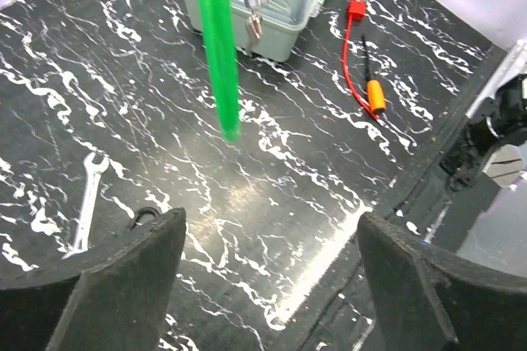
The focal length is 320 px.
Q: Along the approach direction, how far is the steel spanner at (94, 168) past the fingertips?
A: 9.1 inches
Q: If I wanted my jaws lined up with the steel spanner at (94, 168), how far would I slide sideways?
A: left 10.6 inches
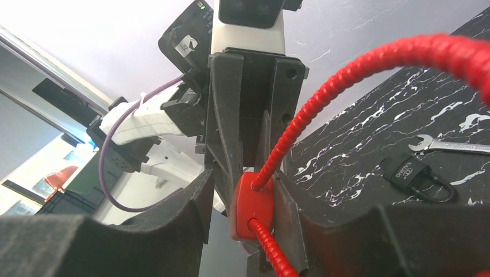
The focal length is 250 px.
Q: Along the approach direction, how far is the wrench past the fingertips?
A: 7.2 inches
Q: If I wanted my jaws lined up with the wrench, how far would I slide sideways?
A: right 12.5 inches
